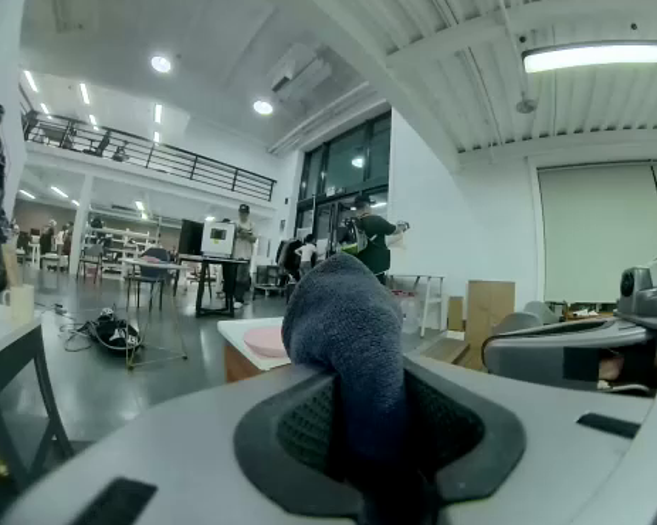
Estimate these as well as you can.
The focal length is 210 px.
<question>How far away from the viewer does the spot at pixel [243, 317] sit?</question>
<answer>3.01 metres</answer>
<question>Can you measure the spot at pixel [179, 243] to the spot at pixel [196, 115]?</question>
<answer>4.23 metres</answer>
<question>Which is further into the scene, the spot at pixel [392, 125] or the spot at pixel [426, 336]?</question>
<answer>The spot at pixel [392, 125]</answer>
<question>What's the camera depth reading for the spot at pixel [467, 342]?</question>
<answer>2.42 metres</answer>
<question>For this image, determine the depth of the spot at pixel [196, 115].</question>
<answer>4.55 metres</answer>
<question>Which is the more faraway one, the spot at pixel [179, 243] or the spot at pixel [439, 77]?</question>
<answer>The spot at pixel [179, 243]</answer>
